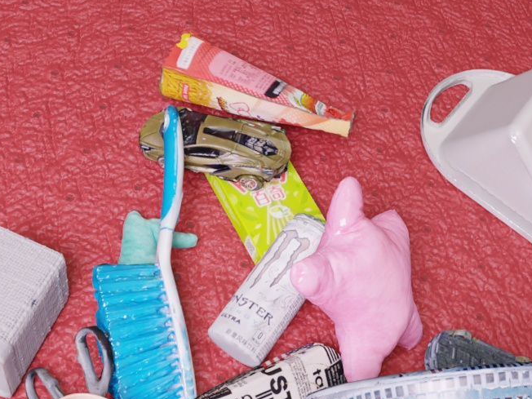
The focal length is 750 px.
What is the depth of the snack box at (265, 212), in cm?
78.7
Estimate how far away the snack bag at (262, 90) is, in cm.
81.3
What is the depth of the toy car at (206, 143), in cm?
76.6
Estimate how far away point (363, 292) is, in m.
0.651
